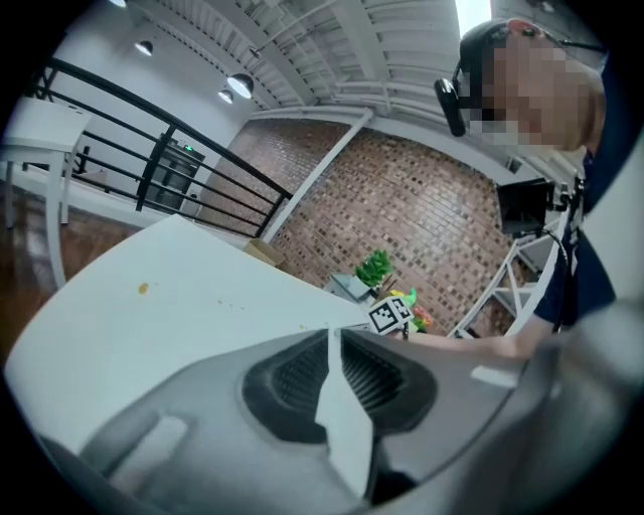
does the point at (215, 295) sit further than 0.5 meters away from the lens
nope
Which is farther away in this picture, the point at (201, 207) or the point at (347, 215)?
The point at (201, 207) is more distant.
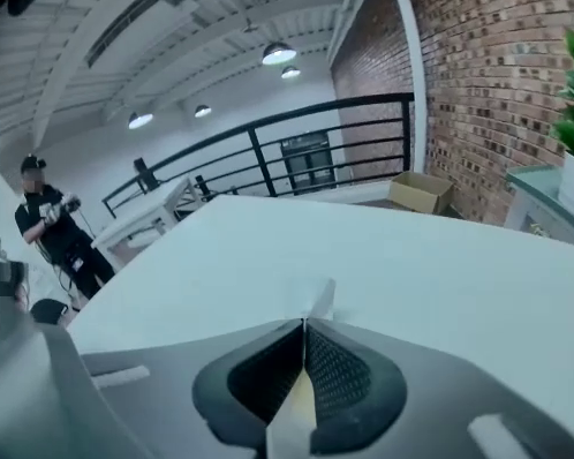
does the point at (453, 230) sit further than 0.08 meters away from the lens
yep
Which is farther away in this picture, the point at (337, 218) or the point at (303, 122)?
The point at (303, 122) is more distant.
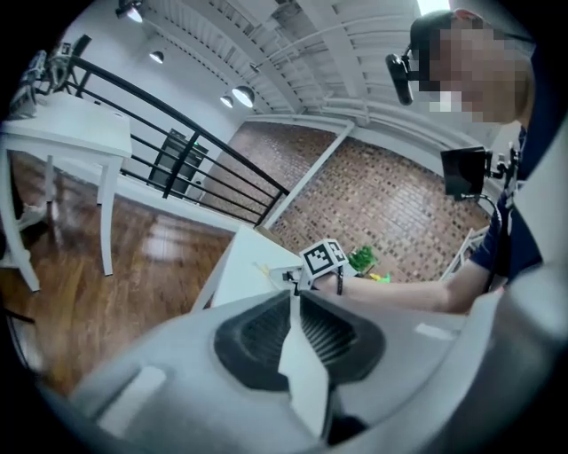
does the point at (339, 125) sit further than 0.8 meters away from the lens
yep
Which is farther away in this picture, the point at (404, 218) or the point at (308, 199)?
The point at (308, 199) is more distant.
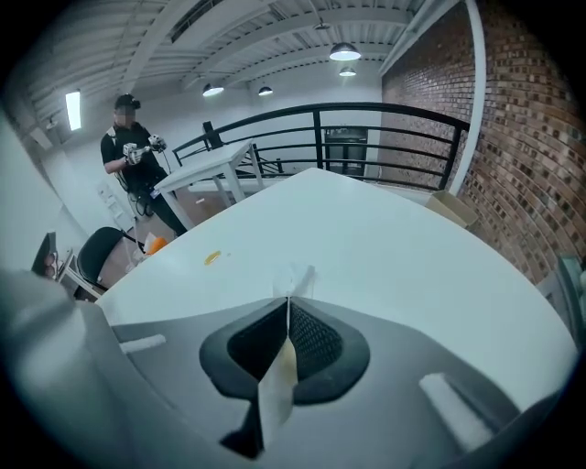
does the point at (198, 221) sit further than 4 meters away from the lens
nope
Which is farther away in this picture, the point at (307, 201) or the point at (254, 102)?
The point at (254, 102) is more distant.
